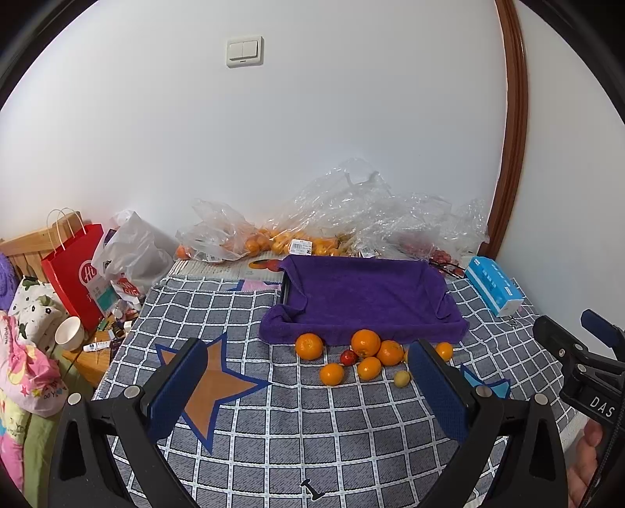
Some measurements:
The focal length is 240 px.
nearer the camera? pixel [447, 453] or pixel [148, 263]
Pixel [447, 453].
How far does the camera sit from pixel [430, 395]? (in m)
0.08 m.
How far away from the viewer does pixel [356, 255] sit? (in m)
0.55 m.
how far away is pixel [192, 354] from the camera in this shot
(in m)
0.09 m.
